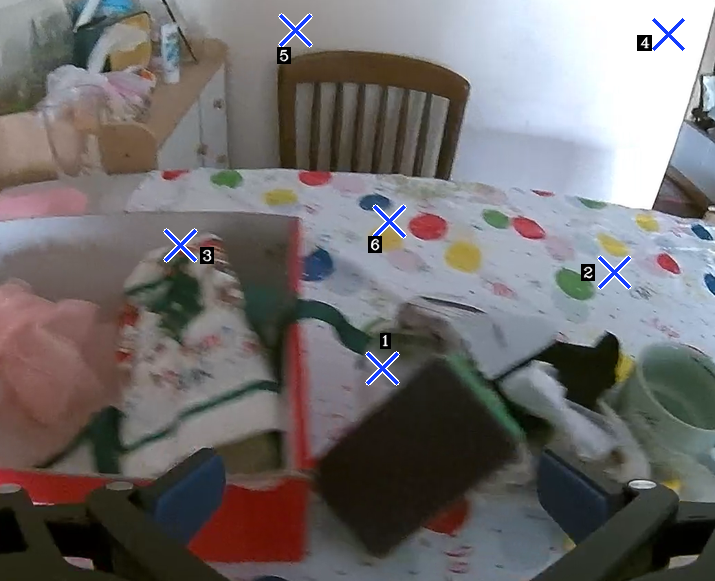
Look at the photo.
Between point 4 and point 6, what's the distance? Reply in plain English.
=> The estimated distance from point 6 to point 4 is 1151 mm.
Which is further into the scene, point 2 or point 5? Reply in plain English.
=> From the camera's viewpoint, the farther of point 2 and point 5 is point 5.
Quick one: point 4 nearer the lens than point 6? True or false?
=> false
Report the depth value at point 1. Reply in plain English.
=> Measured from the camera, point 1 is 401 mm away.
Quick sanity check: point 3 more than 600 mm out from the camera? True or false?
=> false
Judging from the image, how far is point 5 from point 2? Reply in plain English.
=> The estimated distance from point 2 to point 5 is 938 mm.
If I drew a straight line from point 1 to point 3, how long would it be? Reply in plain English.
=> Point 3 lies at a distance from point 1 of about 180 mm.
